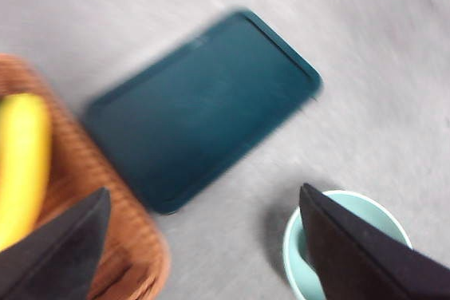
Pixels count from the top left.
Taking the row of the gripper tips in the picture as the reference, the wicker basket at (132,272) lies below it.
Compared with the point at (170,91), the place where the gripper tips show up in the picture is lower.
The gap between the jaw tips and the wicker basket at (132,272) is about 25.0 centimetres.
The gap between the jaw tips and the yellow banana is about 27.8 centimetres.
